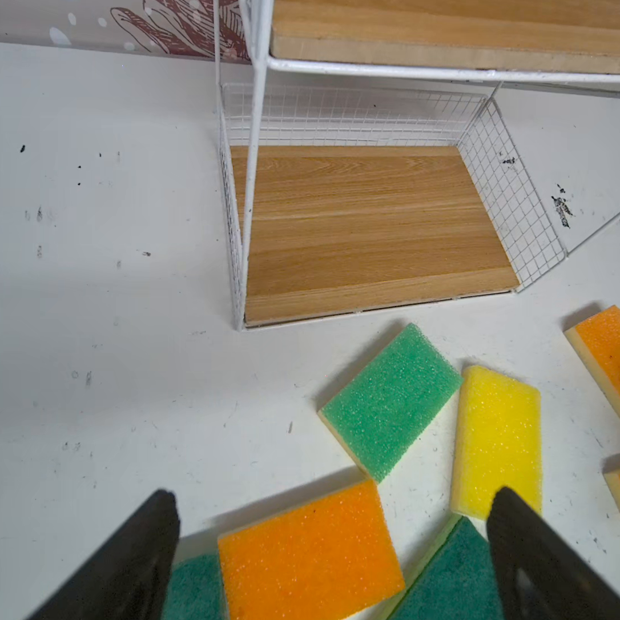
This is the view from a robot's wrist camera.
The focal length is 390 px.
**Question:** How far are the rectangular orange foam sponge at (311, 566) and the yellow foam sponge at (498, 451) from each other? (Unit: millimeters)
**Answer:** approximately 172 millimeters

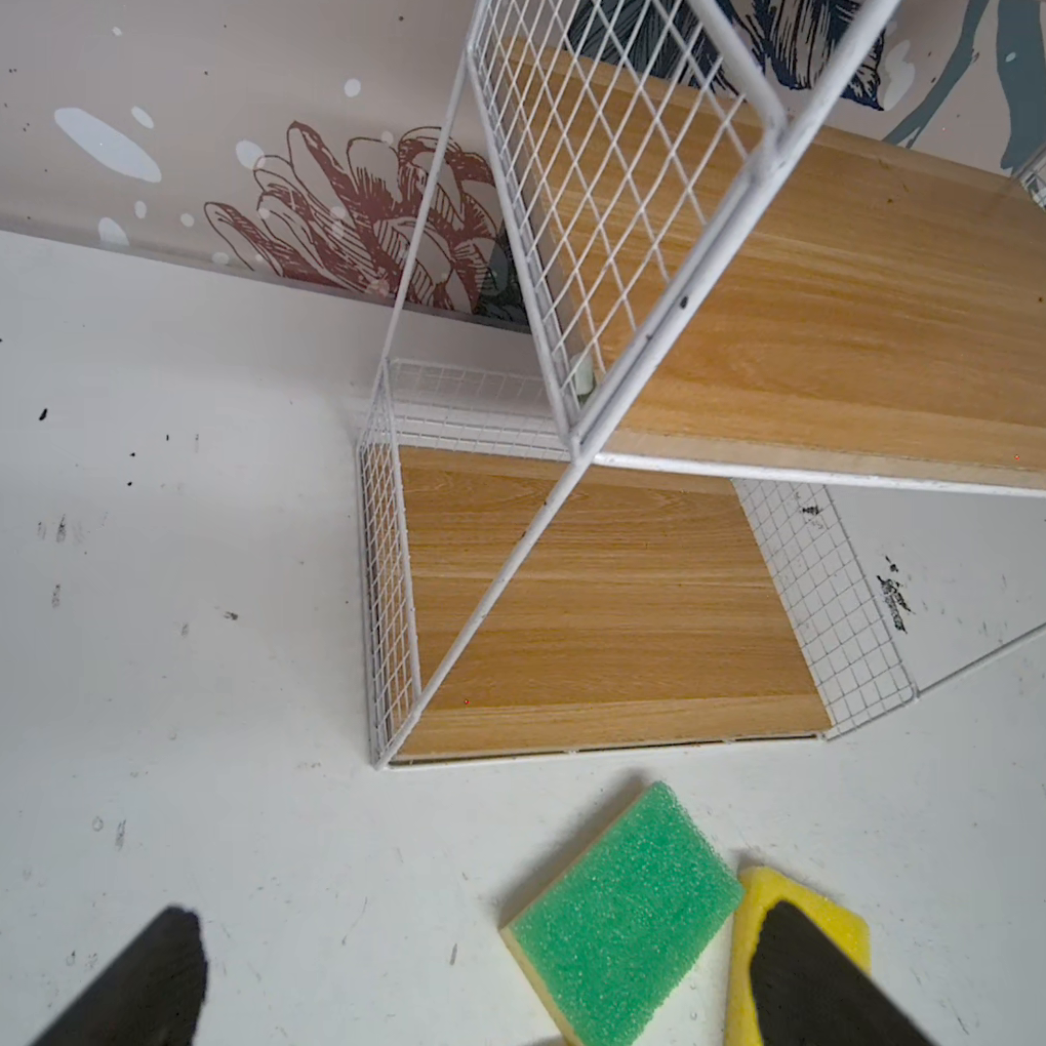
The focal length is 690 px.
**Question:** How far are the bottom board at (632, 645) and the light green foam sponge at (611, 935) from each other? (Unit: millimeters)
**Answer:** approximately 155 millimeters

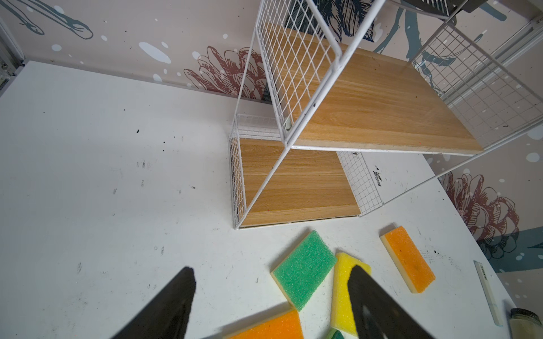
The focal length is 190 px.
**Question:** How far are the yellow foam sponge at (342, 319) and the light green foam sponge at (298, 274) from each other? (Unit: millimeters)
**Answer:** approximately 96 millimeters

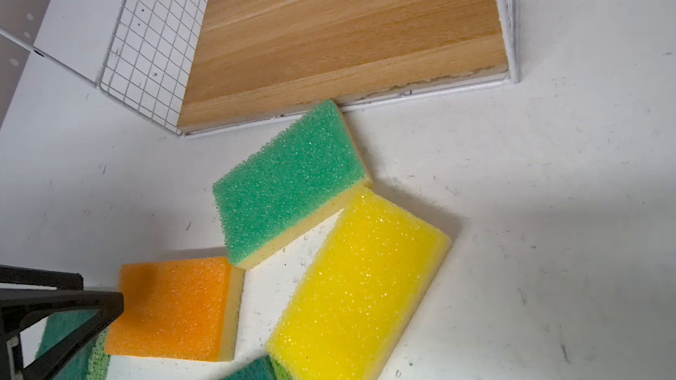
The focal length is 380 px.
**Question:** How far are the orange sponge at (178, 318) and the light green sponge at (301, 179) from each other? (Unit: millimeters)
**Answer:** approximately 134 millimeters

